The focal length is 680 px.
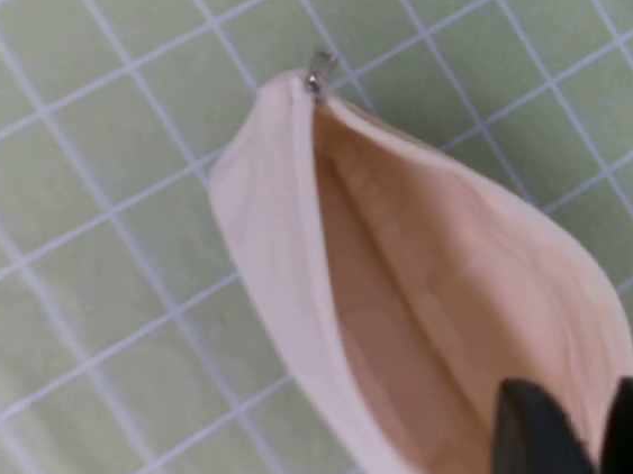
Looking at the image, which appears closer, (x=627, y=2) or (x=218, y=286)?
(x=218, y=286)

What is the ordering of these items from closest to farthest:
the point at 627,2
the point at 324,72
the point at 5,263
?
the point at 5,263 < the point at 324,72 < the point at 627,2

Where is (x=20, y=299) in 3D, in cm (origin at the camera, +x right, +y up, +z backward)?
(-11.7, -2.5, -26.9)

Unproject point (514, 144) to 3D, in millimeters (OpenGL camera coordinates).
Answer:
(90, 42, -312)

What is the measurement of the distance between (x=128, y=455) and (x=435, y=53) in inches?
8.52

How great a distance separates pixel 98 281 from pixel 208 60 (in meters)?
0.104

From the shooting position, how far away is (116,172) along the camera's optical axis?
28.0 centimetres

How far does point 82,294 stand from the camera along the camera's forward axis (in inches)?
10.74

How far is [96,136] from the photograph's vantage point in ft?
0.919

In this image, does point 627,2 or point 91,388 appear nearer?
point 91,388

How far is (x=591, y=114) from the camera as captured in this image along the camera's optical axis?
0.321m

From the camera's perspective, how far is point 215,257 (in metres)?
0.283

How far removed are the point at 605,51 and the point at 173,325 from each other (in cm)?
23.5

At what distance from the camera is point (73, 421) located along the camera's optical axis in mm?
267

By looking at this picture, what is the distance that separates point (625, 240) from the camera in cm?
31.6

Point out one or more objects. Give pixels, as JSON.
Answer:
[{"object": "case", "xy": [287, 244]}]

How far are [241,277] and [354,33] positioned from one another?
0.394 feet

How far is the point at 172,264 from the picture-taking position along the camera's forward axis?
280 mm
